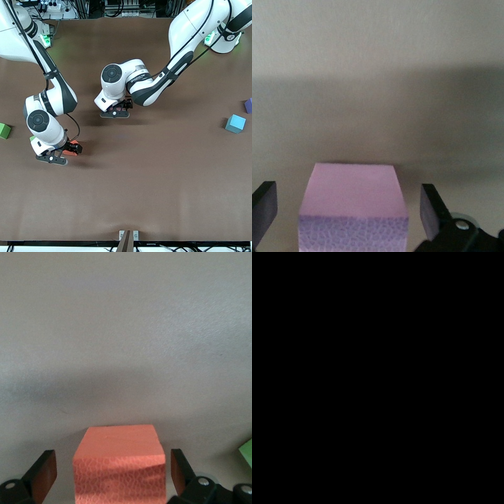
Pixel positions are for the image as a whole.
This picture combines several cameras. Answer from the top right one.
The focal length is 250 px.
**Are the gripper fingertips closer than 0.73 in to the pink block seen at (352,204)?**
No.

